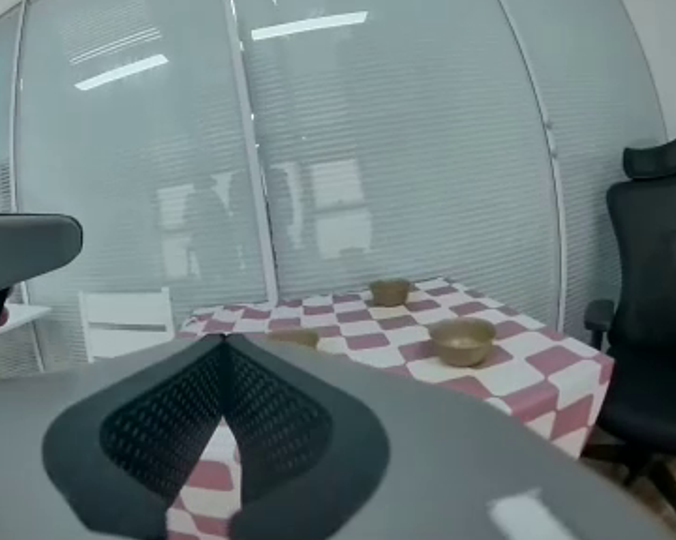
### Give me the range from the camera to the surface at <17, 29>.
428 mm.

### The surface at <25, 246> nearer to the lens than the surface at <81, 212>? Return a boolean.
True

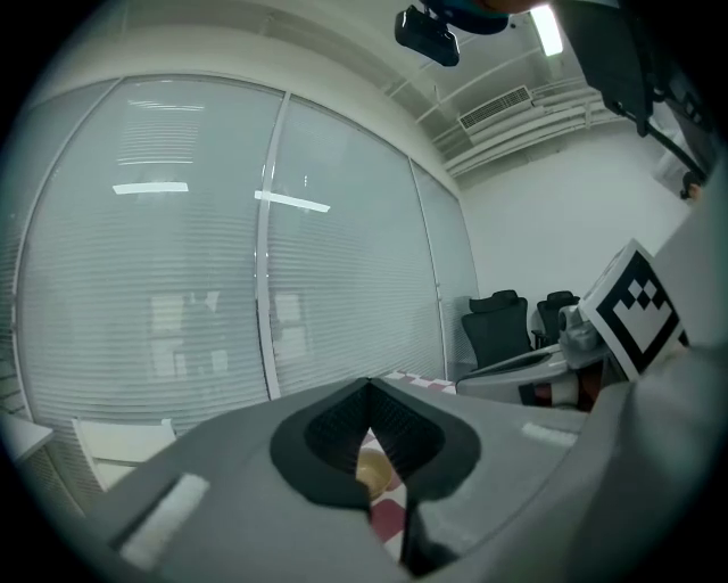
### Give me the range from the camera to the surface at <486, 361>.
1007 mm.

### The surface at <462, 185> nearer to the lens than the surface at <330, 391>? Return a boolean.
False

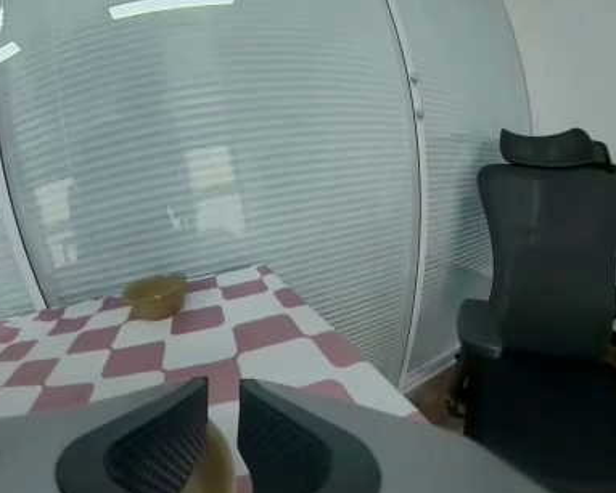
### Give me the range from the camera to the surface at <346, 130>.
602 mm.

### The surface at <401, 352> nearer to the lens than the surface at <312, 84>? Return a boolean.
False

